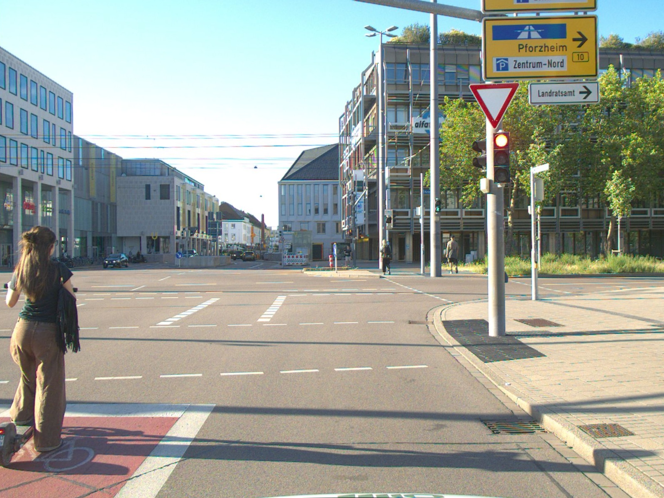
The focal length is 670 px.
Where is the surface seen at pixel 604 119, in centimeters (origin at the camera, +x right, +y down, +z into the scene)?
(2463, -1116, 5967)

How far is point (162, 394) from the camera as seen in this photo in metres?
6.99

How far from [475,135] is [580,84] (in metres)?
46.0

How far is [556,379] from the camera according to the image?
7454mm

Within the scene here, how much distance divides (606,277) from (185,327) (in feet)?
71.8

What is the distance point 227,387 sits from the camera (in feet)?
23.8

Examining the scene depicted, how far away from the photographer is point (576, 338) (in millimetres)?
10554

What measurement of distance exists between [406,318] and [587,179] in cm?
4910

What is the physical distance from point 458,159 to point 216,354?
49964 millimetres

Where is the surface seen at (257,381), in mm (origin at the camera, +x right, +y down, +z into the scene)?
(-842, 1423, 7620)

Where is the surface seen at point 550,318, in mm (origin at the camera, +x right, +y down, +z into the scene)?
(4488, 1348, 13596)

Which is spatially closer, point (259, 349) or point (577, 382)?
point (577, 382)

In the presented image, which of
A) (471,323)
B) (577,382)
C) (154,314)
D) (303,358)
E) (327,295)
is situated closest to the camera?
(577,382)

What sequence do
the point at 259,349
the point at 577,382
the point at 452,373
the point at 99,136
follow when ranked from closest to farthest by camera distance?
1. the point at 577,382
2. the point at 452,373
3. the point at 259,349
4. the point at 99,136

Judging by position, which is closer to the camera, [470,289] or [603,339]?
[603,339]

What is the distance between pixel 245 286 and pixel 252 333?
1270cm

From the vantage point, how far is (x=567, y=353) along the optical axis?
896 cm

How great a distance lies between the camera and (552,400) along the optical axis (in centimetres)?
639

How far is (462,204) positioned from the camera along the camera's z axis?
72.9 metres

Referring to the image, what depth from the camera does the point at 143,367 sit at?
335 inches

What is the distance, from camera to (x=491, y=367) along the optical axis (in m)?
8.36

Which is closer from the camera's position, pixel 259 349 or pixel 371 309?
pixel 259 349

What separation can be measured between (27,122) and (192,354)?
7325cm
